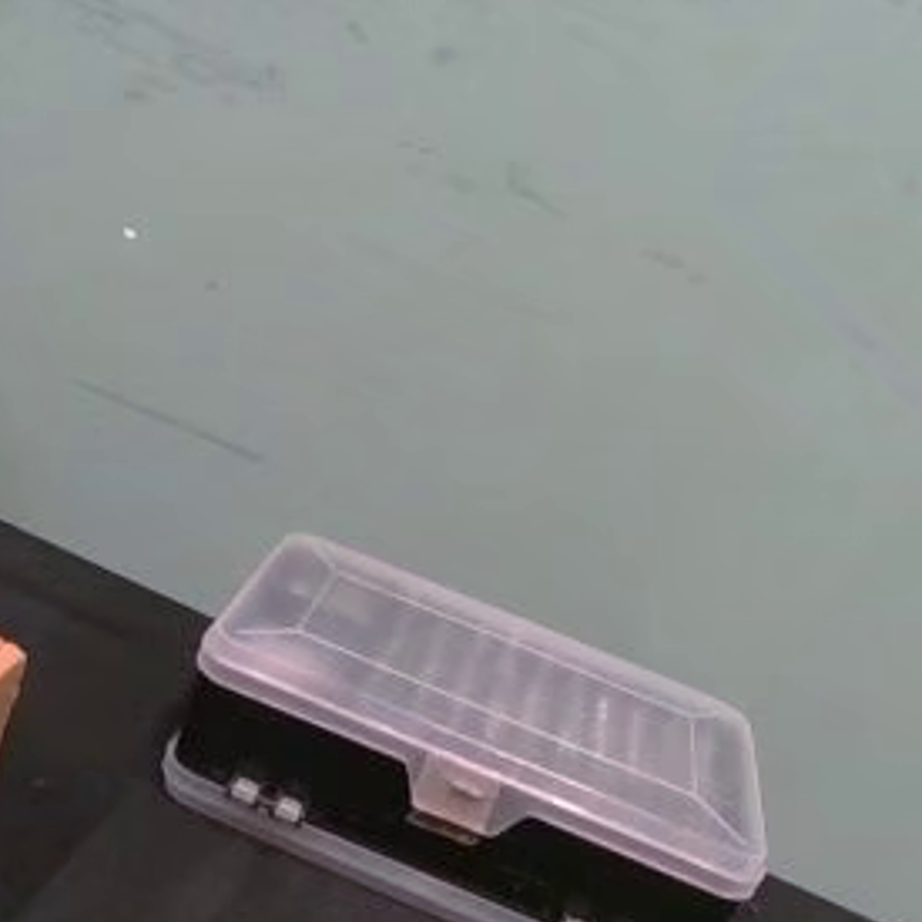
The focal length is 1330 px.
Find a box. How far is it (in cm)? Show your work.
Position in the image: (521, 782)
Edge pixels: (203, 649), (759, 884)
Size in pixels = sqrt((759 - 203)**2 + (884 - 649)**2) = 604 px
Real size ~ 15.1 cm
Depth = focal length * real size / size in pixels = 1330 * 15.1 / 604 = 33.2 cm
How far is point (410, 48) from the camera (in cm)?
61.9
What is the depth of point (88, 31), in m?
0.669
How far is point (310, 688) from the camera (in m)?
0.340
